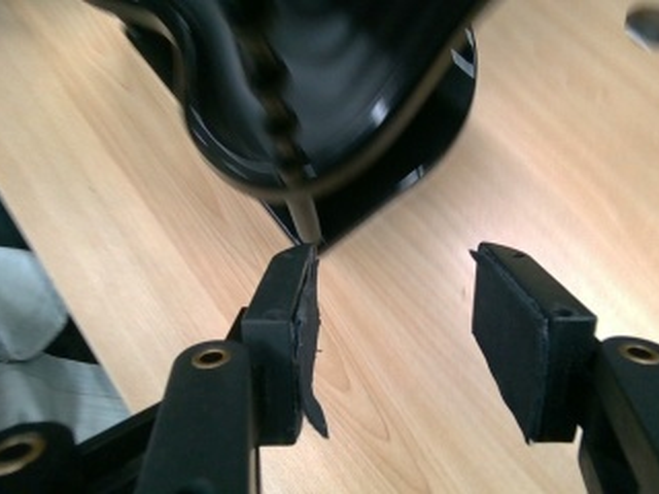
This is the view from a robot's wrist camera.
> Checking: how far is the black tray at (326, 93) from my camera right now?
Close to 8.9 in.
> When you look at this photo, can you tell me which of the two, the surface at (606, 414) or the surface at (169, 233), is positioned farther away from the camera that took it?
The surface at (169, 233) is the more distant one.
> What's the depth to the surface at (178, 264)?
I'd estimate 12.8 in.
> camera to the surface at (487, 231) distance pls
I'd estimate 12.5 in.
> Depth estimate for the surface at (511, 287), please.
Around 3.2 in.
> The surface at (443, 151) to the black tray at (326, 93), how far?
Close to 5.5 in.
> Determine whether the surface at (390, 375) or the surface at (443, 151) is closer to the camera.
Closer: the surface at (390, 375)
